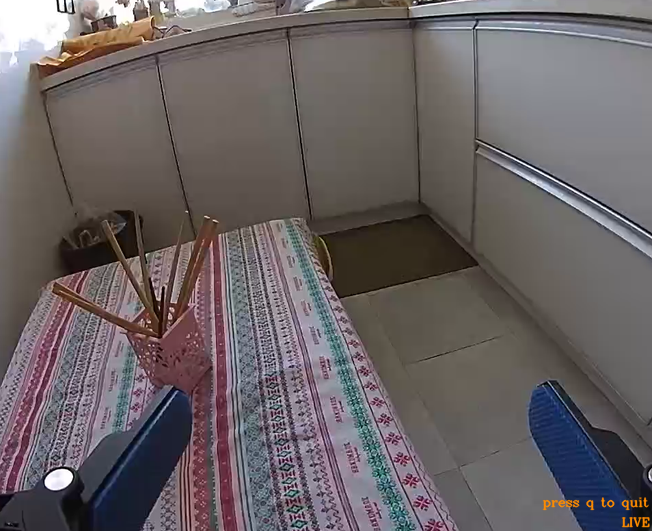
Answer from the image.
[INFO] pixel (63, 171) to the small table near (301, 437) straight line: 1199 mm
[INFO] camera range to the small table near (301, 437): 434 mm
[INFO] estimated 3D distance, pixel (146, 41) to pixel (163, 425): 1266 mm
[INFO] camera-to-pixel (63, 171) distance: 1152 mm
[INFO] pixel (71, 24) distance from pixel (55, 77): 469 mm
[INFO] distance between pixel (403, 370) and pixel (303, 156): 754 mm
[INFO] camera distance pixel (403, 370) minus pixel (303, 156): -409 mm
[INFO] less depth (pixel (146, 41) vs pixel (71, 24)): pixel (146, 41)
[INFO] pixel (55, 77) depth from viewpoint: 988 mm
